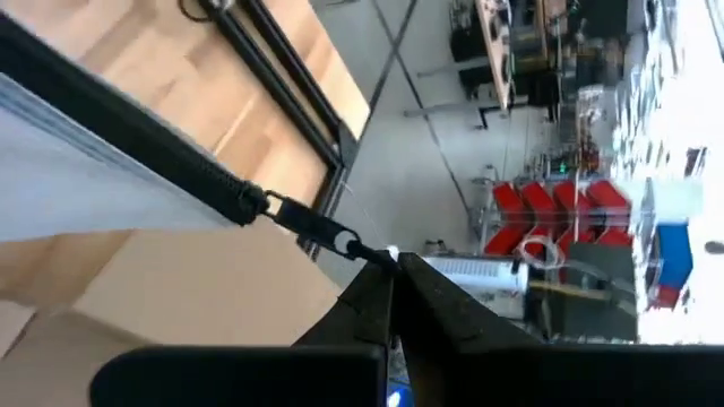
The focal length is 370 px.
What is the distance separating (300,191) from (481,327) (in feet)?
1.736

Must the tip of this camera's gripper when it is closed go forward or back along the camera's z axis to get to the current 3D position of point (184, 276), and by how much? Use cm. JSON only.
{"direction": "forward", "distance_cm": 18.3}

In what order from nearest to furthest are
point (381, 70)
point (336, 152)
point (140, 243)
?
point (140, 243) < point (336, 152) < point (381, 70)

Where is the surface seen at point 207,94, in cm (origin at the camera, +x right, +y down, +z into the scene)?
(-18.2, -13.1, 43.8)

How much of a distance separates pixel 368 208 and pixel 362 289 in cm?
235.6

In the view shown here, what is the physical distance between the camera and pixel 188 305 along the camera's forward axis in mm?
290

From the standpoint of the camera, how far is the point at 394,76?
9.148 ft

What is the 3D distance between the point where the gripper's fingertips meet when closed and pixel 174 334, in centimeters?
24.2

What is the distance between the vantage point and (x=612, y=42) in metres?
3.376

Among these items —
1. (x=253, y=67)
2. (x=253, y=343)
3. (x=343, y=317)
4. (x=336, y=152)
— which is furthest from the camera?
(x=336, y=152)

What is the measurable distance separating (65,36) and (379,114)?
235.6 centimetres

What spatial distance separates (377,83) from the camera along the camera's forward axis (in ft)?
8.389

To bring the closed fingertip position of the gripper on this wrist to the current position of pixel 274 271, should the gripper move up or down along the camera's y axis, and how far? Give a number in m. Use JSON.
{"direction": "down", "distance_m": 0.050}

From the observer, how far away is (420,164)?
320.8 centimetres

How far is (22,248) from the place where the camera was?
290 mm

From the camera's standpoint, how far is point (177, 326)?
281 millimetres

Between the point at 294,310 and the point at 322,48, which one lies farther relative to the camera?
the point at 322,48

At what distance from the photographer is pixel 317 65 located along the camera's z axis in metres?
0.617

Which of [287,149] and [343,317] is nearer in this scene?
[343,317]

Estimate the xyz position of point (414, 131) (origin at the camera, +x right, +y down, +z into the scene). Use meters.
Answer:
(0.467, -0.613, 3.124)

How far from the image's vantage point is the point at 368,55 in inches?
97.05

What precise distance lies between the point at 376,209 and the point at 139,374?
2493 millimetres

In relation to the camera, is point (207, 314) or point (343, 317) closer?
point (343, 317)

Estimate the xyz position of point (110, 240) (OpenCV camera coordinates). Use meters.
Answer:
(-0.234, 0.034, 0.343)

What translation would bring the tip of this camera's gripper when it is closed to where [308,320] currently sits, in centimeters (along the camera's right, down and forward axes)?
(-6.8, 11.2, 30.1)

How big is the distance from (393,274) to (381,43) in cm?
281.8

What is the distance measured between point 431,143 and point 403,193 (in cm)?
79.7
